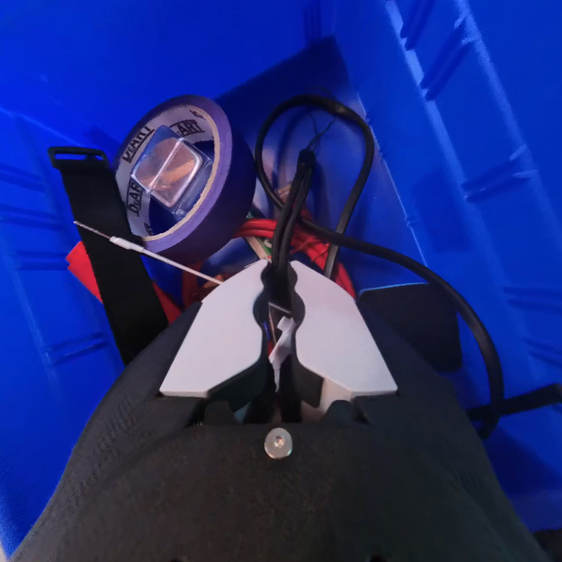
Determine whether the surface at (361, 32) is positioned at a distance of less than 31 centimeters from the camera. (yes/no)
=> yes
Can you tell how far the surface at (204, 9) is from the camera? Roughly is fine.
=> approx. 12 centimeters
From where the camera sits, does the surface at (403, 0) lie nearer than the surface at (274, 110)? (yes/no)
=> yes
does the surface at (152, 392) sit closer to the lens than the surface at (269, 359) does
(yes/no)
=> yes
